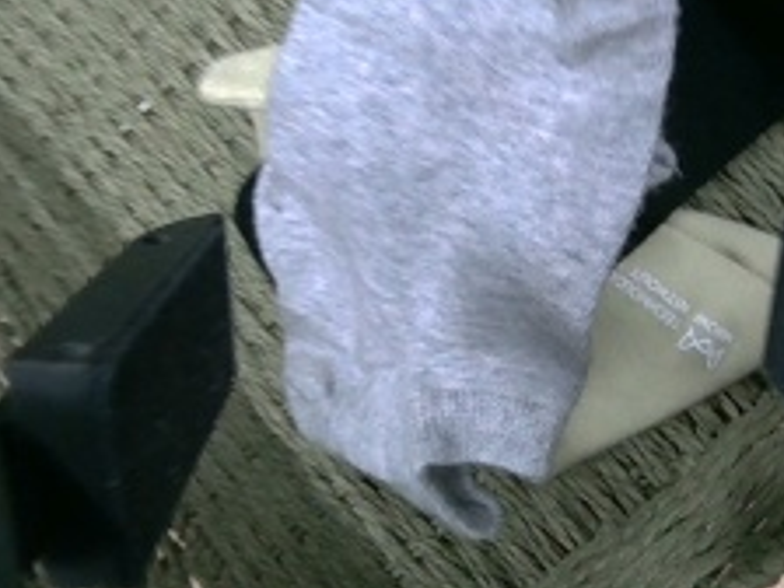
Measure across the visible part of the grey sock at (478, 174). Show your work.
True span ~ 7.2 cm
Opposite edges: (271, 113), (627, 219)
Apparent span = sqrt((627 - 271)**2 + (219 - 113)**2) = 371 px
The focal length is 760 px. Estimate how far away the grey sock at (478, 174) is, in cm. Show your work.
Depth = focal length * true span / apparent span = 760 * 7.2 / 371 = 14.7 cm
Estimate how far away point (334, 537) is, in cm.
22.1
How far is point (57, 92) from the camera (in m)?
0.246
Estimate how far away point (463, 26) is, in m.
0.134
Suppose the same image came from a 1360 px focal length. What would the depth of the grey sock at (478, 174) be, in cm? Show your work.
Depth = focal length * true span / apparent span = 1360 * 7.2 / 371 = 26.4 cm
